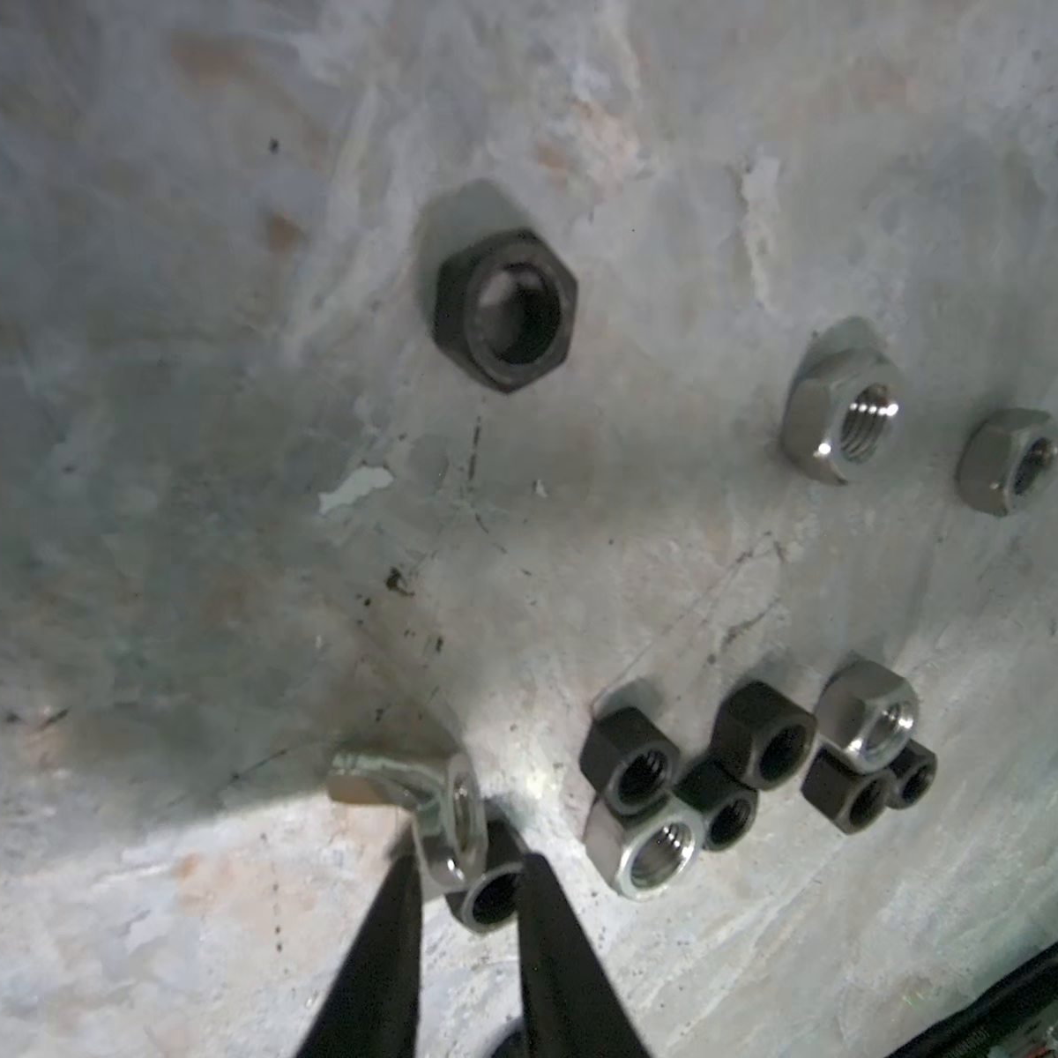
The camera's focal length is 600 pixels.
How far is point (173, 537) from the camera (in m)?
0.082
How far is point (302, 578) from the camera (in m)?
0.091
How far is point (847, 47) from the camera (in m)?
0.097
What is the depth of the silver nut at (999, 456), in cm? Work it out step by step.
True size: about 2.3 cm
Edge pixels: (967, 444), (1053, 476)
Size in pixels = sqrt((1053 - 967)^2 + (476 - 444)^2) = 92 px
Depth = focal length * true size / size in pixels = 600 * 2.3 / 92 = 15.0 cm
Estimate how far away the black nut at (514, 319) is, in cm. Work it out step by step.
True size: about 2.0 cm
Edge pixels: (455, 253), (555, 366)
Size in pixels = sqrt((555 - 455)^2 + (366 - 253)^2) = 151 px
Depth = focal length * true size / size in pixels = 600 * 2.0 / 151 = 7.9 cm
